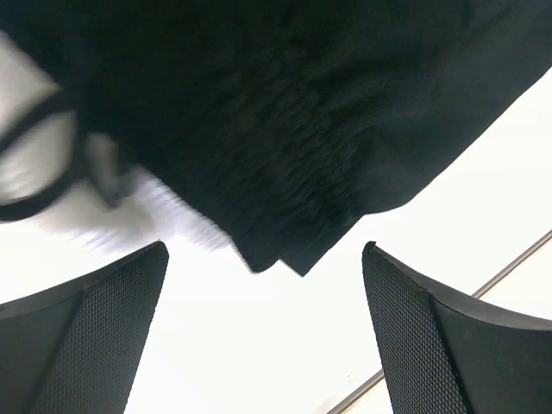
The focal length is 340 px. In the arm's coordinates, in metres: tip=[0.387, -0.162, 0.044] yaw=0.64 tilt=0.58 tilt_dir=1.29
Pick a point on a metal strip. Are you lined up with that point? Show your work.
Metal strip: pixel (354, 397)
Spot straight below the gripper: (242, 222)
Gap right in the picture ≈ 0.133 m
Gap up in the picture ≈ -0.294 m
Picture right, in the arm's axes = (cos(yaw), sin(yaw)) = (cos(0.64), sin(0.64)) = (0.802, 0.597)
Picture up, in the arm's axes = (-sin(yaw), cos(yaw)) = (-0.597, 0.802)
Move = gap right * picture right + gap up * picture up = 0.133 * (0.802, 0.597) + (-0.294) * (-0.597, 0.802) = (0.282, -0.156) m
Target = tip + move = (0.387, -0.162) + (0.282, -0.156) = (0.669, -0.318) m
Distance to move = sqrt(0.282^2 + (-0.156)^2) = 0.322 m
Lined up (within 0.02 m)? 0.322 >= 0.02, so no
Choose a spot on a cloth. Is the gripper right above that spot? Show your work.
Cloth: pixel (294, 118)
Spot straight below the gripper: (242, 222)
Gap right in the picture ≈ 0.026 m
Gap up in the picture ≈ 0.049 m
Picture right, in the arm's axes = (cos(yaw), sin(yaw)) = (cos(0.64), sin(0.64)) = (0.802, 0.597)
Picture up, in the arm's axes = (-sin(yaw), cos(yaw)) = (-0.597, 0.802)
Move = gap right * picture right + gap up * picture up = 0.026 * (0.802, 0.597) + 0.049 * (-0.597, 0.802) = (-0.008, 0.055) m
Target = tip + move = (0.387, -0.162) + (-0.008, 0.055) = (0.379, -0.107) m
Distance to move = sqrt((-0.008)^2 + 0.055^2) = 0.056 m
Lined up (within 0.02 m)? 0.056 >= 0.02, so no
